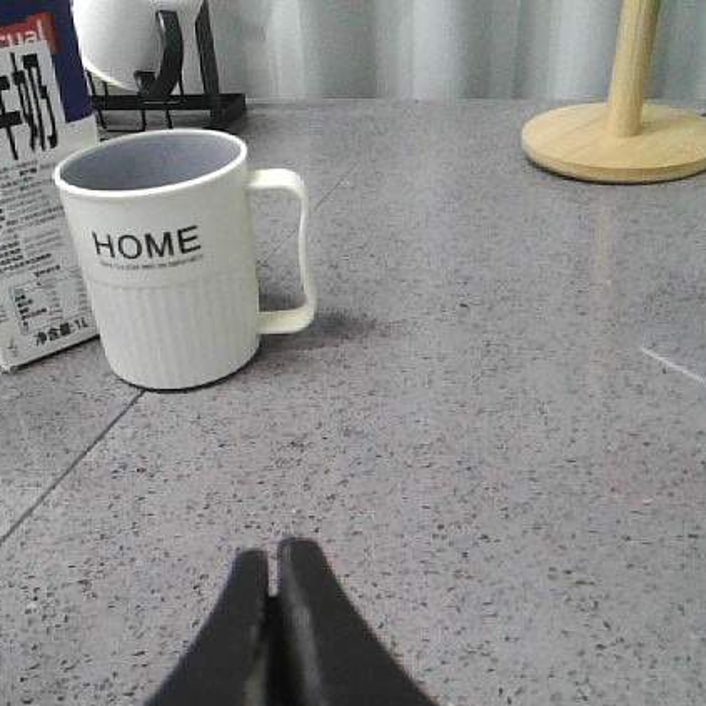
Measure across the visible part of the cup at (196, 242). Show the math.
Real size ≈ 11.6 cm
Opposite edges: (164, 130), (234, 373)
Size in the image = √((234 - 164)² + (373 - 130)²) = 253 px
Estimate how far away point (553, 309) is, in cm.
40.3
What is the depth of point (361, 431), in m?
0.338
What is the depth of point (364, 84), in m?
0.758
